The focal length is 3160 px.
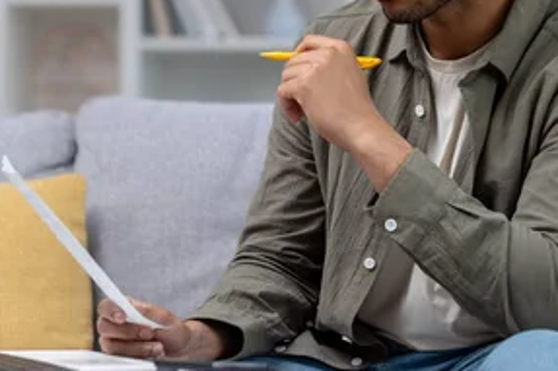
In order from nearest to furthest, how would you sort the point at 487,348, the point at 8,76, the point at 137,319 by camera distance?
the point at 137,319 < the point at 487,348 < the point at 8,76

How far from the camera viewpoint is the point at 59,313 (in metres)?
4.59

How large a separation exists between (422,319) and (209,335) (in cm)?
26

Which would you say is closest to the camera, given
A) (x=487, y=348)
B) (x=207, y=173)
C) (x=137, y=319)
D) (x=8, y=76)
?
(x=137, y=319)

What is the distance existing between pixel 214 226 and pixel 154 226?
0.09 meters

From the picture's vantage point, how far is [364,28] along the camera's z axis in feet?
13.6

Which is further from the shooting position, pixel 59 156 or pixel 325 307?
pixel 59 156

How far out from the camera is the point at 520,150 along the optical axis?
12.2 feet

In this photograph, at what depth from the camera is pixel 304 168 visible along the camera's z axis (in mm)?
4076

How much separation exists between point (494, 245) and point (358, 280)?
48cm

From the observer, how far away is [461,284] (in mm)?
3321

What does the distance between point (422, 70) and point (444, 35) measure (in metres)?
0.05

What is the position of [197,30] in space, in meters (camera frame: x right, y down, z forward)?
(-0.20, -0.38, 7.68)

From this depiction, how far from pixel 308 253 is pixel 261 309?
0.22 meters

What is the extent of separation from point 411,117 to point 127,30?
12.3ft

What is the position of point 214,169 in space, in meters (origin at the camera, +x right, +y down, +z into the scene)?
(-0.10, -0.02, 4.84)

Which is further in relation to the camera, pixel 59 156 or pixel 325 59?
pixel 59 156

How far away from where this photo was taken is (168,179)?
4841 millimetres

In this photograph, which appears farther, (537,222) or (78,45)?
(78,45)

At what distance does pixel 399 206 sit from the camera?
3322mm

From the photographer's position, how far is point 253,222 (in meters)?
4.05

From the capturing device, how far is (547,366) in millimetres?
3091

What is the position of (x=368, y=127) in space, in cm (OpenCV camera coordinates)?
(10, -6, 339)
